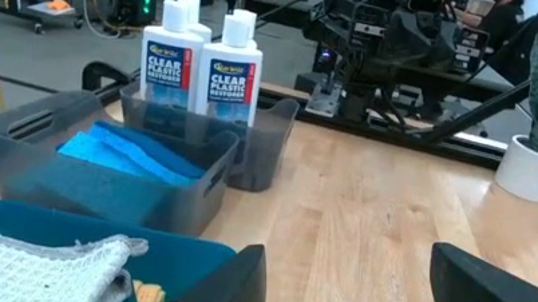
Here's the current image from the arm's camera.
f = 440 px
1. Along the gripper's forward direction, how far do the fingertips have left to the cloth at 0,295? Measure in cm.
7.7 centimetres
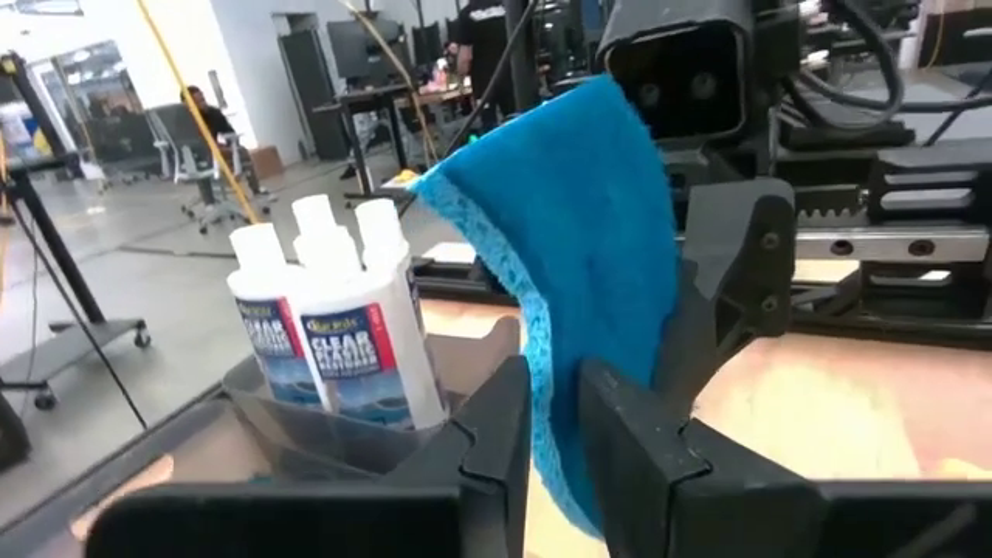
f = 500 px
2. Along the gripper's forward direction, how far do the fingertips have left to the blue sponge at 552,194? Measure in cm.
1.5 centimetres
